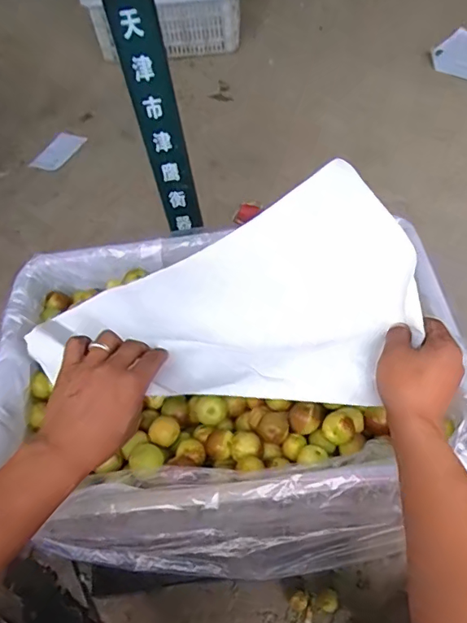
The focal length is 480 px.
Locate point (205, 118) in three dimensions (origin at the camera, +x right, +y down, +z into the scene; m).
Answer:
(-0.095, -0.652, 1.636)

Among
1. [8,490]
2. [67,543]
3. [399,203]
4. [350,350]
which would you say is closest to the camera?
[8,490]

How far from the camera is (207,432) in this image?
0.594 metres

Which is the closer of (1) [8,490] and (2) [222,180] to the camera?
(1) [8,490]

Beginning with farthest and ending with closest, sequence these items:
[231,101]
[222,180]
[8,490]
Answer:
[231,101] → [222,180] → [8,490]

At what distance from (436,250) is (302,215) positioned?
0.816 m

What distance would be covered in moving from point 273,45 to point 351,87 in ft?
1.157

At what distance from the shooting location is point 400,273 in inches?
19.19

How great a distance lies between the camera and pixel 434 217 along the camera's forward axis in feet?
4.098

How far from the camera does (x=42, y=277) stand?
707 mm

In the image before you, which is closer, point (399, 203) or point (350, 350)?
point (350, 350)

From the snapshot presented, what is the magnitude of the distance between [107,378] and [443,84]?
62.53 inches

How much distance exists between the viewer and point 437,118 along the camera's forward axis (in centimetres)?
150.7

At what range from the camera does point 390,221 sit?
0.481m

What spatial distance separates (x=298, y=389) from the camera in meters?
0.490

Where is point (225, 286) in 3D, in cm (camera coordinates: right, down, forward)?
(-0.8, -2.6, 50.9)

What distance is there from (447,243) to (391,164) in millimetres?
365

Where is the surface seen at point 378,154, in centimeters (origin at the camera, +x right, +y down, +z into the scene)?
(43.9, -47.3, 146.5)

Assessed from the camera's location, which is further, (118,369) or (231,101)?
(231,101)

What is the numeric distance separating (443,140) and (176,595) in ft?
4.504

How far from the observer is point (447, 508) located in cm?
37.5

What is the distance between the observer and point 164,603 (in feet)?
2.800

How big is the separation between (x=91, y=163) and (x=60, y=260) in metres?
1.004
